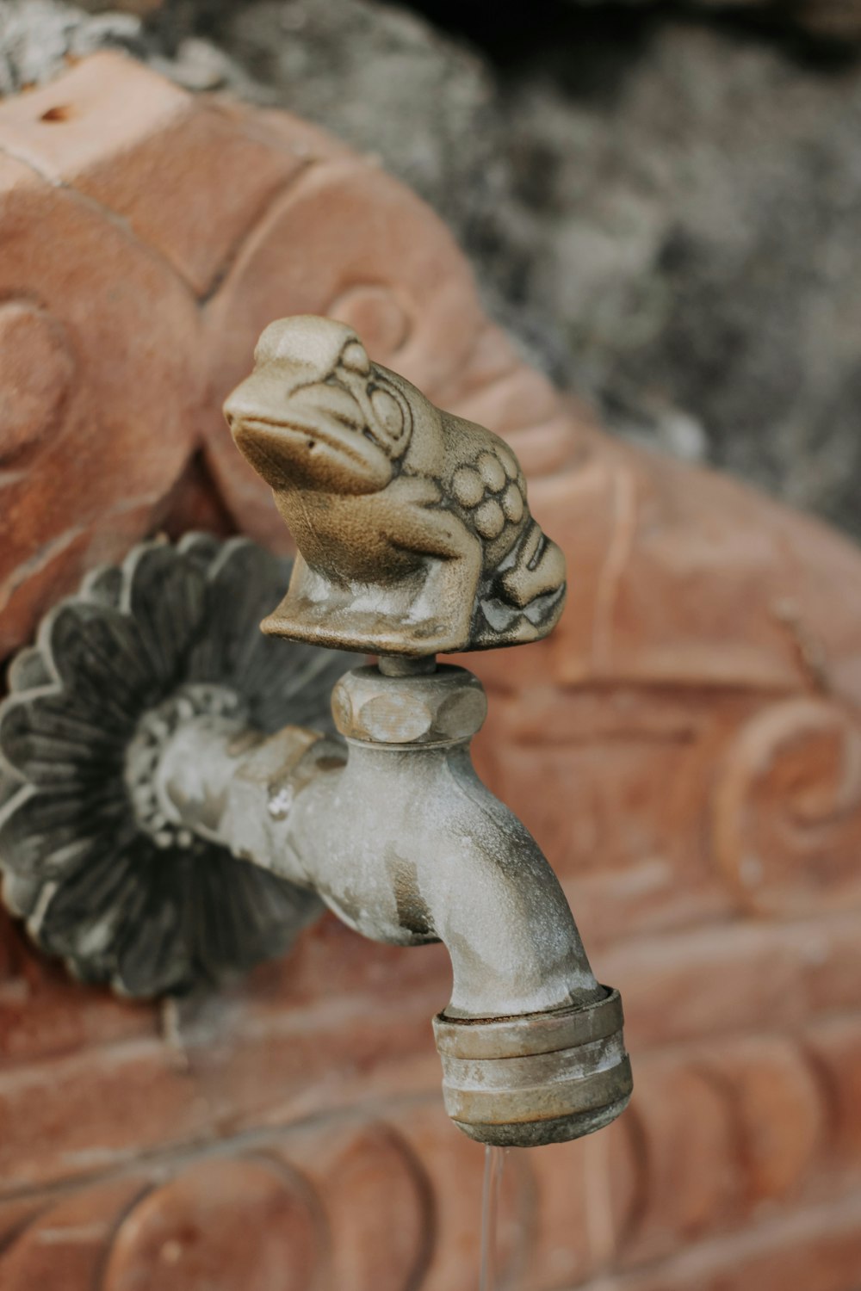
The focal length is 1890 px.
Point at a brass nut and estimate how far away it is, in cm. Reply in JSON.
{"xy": [410, 707], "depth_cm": 29.3}
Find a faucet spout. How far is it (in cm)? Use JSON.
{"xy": [429, 887], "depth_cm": 29.2}
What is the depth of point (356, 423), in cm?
26.9
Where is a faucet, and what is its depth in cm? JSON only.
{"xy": [405, 730], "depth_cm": 29.4}
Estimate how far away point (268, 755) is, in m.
0.34
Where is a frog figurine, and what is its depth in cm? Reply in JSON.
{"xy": [390, 503], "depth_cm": 27.4}
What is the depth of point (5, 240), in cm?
32.7
